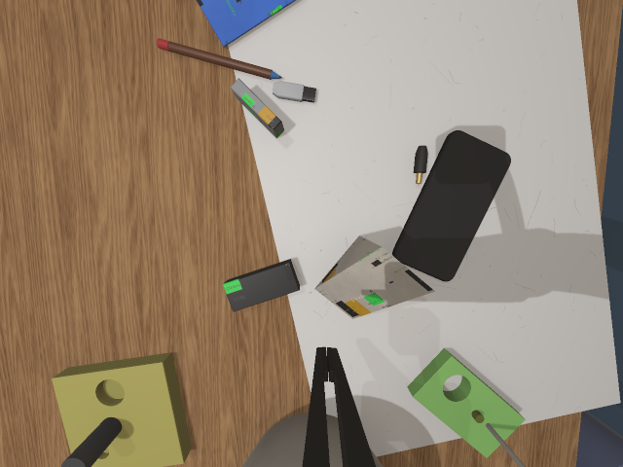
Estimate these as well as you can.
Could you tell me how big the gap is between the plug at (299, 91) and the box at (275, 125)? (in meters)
0.016
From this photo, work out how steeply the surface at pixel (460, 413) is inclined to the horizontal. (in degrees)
0
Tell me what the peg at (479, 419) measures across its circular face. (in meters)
0.009
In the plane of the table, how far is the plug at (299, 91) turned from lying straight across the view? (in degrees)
8
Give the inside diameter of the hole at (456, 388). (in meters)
0.030
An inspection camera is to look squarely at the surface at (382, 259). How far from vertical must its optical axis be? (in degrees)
47
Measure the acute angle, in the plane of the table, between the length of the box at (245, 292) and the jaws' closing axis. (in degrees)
20
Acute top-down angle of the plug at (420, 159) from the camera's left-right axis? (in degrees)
86
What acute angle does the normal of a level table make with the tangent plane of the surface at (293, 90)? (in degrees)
89
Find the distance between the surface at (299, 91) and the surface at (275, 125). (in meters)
0.047
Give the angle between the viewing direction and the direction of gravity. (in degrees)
6
